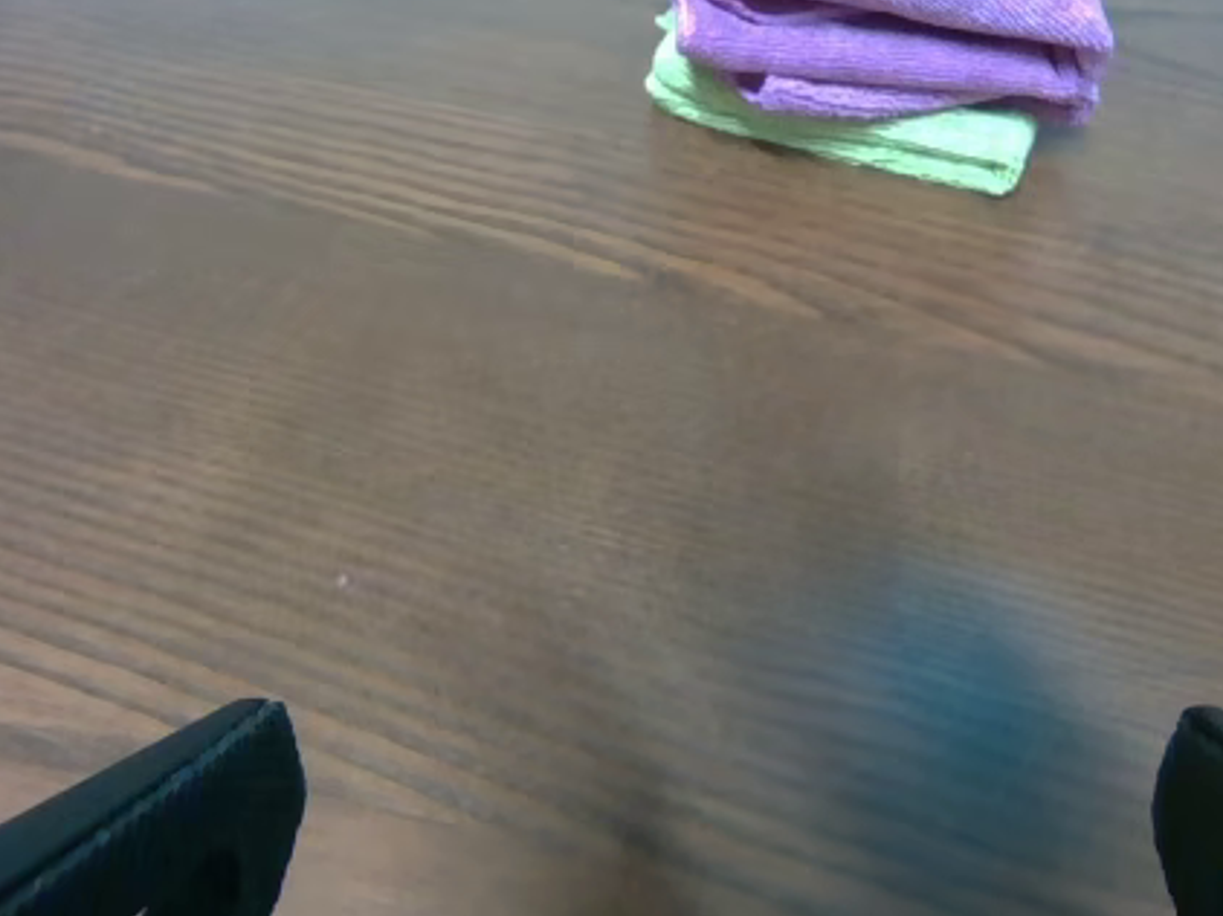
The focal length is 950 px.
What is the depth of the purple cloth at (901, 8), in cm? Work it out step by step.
True size ≈ 14.6 cm
Opposite edges: (676, 8), (1099, 8)
Apparent size = 1099 − 676 = 423 px
Depth = focal length × true size ÷ apparent size = 950 × 14.6 ÷ 423 = 32.8 cm
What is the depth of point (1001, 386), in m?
0.298
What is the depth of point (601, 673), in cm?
22.8
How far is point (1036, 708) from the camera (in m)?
0.229
